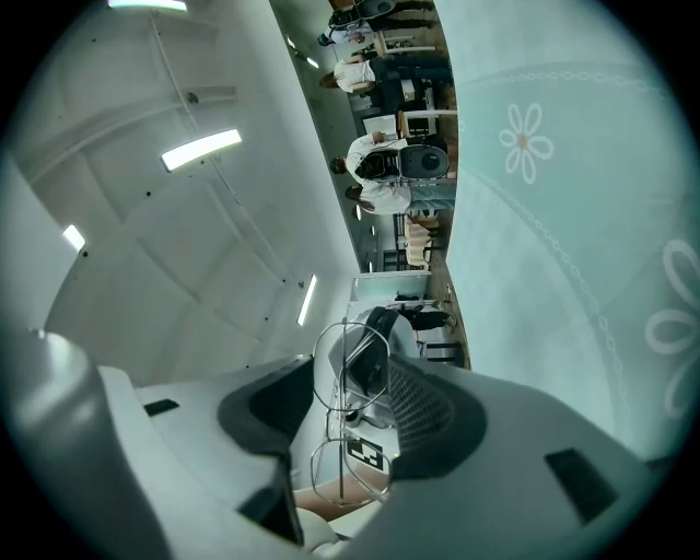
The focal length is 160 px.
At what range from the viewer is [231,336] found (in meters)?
2.395

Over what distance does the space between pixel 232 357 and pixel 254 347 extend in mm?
516

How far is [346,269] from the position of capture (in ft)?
16.658

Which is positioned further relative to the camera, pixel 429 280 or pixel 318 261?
pixel 318 261

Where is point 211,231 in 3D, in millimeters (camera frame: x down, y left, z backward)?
(-736, 2177, -2135)

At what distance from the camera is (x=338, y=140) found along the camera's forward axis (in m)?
4.819

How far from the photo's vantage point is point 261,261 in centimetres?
316.0

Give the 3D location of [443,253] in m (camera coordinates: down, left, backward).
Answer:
(-0.475, -1.846, -2.942)

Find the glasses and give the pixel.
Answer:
(347, 381)

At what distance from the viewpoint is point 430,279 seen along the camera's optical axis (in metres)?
4.064

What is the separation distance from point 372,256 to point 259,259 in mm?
4326

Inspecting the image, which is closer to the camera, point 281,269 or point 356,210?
point 281,269

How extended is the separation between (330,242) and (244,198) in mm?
2299

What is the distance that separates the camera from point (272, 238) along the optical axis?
3.469 m

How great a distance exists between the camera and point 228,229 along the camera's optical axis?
7.989 ft

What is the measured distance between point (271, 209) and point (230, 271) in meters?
1.731

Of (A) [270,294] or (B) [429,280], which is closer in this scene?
(A) [270,294]

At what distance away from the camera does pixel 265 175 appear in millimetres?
2991
